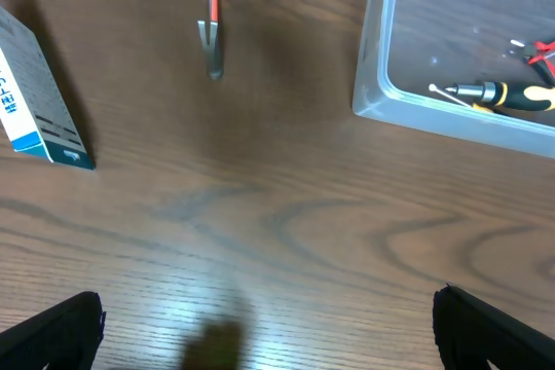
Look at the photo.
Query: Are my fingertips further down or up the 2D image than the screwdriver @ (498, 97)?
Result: The fingertips are further down in the 2D image.
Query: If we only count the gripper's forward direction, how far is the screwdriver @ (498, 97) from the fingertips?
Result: 28.7 cm forward.
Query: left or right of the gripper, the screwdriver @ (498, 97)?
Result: The screwdriver @ (498, 97)? right.
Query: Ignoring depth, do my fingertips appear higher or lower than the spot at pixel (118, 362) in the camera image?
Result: The fingertips are higher in the camera image.
